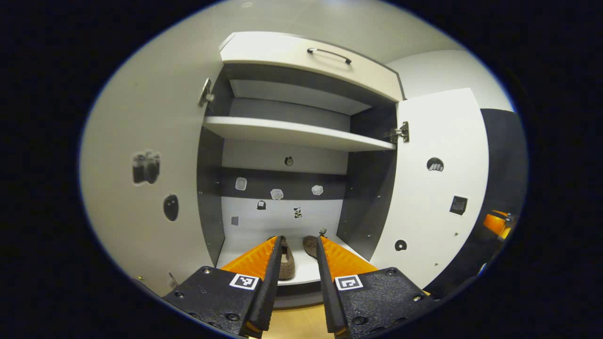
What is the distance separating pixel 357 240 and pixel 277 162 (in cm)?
43.5

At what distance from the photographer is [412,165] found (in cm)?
29.4

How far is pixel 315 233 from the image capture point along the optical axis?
598 mm

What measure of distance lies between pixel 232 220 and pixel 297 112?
51.1cm

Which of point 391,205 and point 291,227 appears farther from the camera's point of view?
point 291,227

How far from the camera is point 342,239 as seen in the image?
570 millimetres

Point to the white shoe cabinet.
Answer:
[301, 134]

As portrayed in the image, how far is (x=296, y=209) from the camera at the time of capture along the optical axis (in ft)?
1.842

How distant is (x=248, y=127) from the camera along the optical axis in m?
0.285

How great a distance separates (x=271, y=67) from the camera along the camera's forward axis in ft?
0.822

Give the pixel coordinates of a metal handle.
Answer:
(329, 54)

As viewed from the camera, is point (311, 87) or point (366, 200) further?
point (366, 200)

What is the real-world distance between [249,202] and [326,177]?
0.306m

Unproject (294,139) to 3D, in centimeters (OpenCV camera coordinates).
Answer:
(-2.0, -10.2, 40.3)

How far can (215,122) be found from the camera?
0.240 m

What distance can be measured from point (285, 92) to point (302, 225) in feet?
1.826

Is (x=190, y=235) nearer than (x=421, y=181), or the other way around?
(x=190, y=235)

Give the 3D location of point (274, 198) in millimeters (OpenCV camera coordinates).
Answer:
(-97, 109, 532)

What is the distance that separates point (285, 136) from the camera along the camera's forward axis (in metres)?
0.373
